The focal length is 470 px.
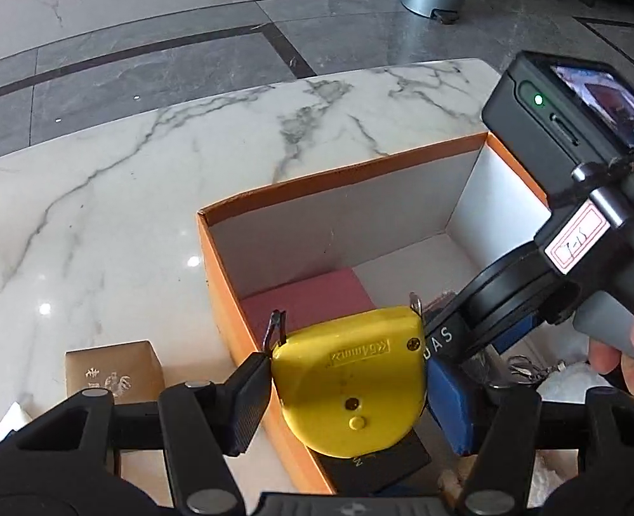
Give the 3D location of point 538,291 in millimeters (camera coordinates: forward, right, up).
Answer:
(144, 73, -11)

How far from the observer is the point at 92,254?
36.1 cm

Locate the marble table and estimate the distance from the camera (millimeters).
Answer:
(34, 239), 363 millimeters

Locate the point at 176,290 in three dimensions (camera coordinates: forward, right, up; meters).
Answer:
(0.350, -0.107, -0.024)

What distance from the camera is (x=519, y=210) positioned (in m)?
0.318

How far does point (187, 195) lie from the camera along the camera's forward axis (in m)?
0.407

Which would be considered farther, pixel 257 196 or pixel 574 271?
pixel 257 196

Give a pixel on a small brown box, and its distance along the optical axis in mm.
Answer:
(113, 370), 261 mm

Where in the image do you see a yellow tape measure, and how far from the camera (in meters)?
[351, 386], 0.146 meters

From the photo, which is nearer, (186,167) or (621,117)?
(621,117)

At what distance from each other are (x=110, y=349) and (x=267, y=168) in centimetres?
23.1

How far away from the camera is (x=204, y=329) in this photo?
0.333m

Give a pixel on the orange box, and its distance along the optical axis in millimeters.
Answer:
[326,189], 284 millimeters

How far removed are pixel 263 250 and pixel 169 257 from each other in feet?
0.352

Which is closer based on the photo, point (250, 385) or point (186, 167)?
point (250, 385)

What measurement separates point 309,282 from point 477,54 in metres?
1.441

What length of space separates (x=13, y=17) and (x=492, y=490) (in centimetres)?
168.7

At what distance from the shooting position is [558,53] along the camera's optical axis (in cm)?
159.0

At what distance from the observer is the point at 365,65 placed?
4.301 ft

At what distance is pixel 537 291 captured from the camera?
144 mm

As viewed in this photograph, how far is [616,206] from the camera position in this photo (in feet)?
0.379
